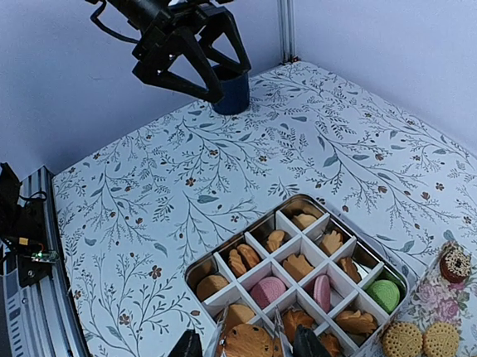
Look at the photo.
Prompt: For someone standing behind the camera and looking the same way, is the round tan cookie near 441,337 to their left or right?
Response: right

Prompt: Does the left half of the photo contain less or more of the green cookie near 385,291 than the right half?
Response: less

Prompt: In which direction, right or left, would the round tan cookie near 441,337 travel across the frame if it were brought toward the middle?
Response: left

